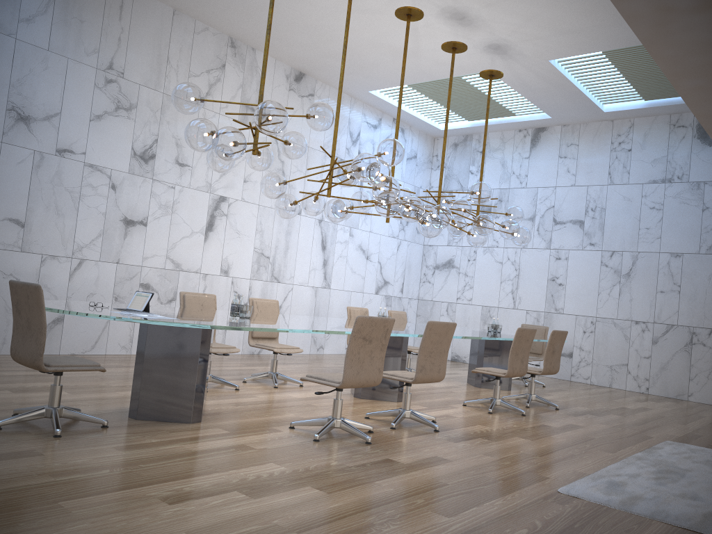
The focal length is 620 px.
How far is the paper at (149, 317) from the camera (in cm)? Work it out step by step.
Edge pixels: (135, 317), (169, 318)
Actual size: about 24.2 cm
Size in pixels = sqrt((169 - 135)^2 + (318 - 317)^2) = 34 px
Distance from the camera = focal length * actual size / size in pixels = 620 * 24.2 / 34 = 441.3 cm
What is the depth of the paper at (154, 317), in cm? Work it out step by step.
Edge pixels: (129, 316), (175, 318)
Actual size: about 32.8 cm
Size in pixels = sqrt((175 - 129)^2 + (318 - 316)^2) = 46 px
Distance from the camera = focal length * actual size / size in pixels = 620 * 32.8 / 46 = 442.1 cm
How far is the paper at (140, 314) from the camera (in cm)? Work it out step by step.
Edge pixels: (111, 311), (163, 316)
Actual size: about 38.9 cm
Size in pixels = sqrt((163 - 111)^2 + (316 - 311)^2) = 52 px
Distance from the camera = focal length * actual size / size in pixels = 620 * 38.9 / 52 = 463.8 cm
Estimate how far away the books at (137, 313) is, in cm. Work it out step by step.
Edge pixels: (119, 310), (155, 314)
Actual size: about 27.0 cm
Size in pixels = sqrt((155 - 119)^2 + (314 - 310)^2) = 36 px
Distance from the camera = focal length * actual size / size in pixels = 620 * 27.0 / 36 = 465.0 cm
